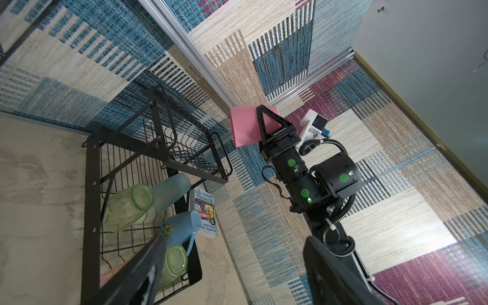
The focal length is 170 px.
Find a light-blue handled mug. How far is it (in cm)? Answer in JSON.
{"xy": [180, 228], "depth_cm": 48.4}
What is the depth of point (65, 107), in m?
0.421
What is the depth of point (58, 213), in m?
0.342
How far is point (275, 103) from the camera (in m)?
0.888
